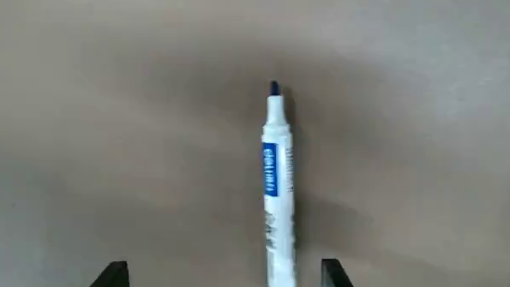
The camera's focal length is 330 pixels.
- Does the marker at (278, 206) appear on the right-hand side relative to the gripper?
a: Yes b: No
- a: Yes
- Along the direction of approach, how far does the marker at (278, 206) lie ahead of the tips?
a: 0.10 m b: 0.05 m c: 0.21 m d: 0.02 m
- d: 0.02 m
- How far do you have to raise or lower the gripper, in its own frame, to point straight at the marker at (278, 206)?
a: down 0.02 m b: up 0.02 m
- b: up 0.02 m
